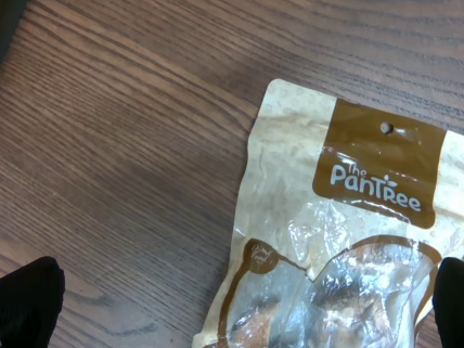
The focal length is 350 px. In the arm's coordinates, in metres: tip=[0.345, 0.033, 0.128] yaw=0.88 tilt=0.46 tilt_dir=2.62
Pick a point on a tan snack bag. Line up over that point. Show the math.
Tan snack bag: at (375, 191)
Where the gripper would land: (257, 209)
Gap right in the image ≈ 0.067 m
Gap up in the image ≈ 0.014 m
Image right, in the arm's axes = (cos(yaw), sin(yaw)) = (cos(0.88), sin(0.88)) = (0.637, 0.771)
Image up, in the arm's axes = (-sin(yaw), cos(yaw)) = (-0.771, 0.637)
Move = gap right * image right + gap up * image up = 0.067 * (0.637, 0.771) + 0.014 * (-0.771, 0.637) = (0.032, 0.061) m
Target = tip + move = (0.345, 0.033) + (0.032, 0.061) = (0.377, 0.094) m
Length of the move = sqrt(0.032^2 + 0.061^2) = 0.069 m
Lined up to begin with (within 0.02 m)? 0.069 >= 0.02, so no
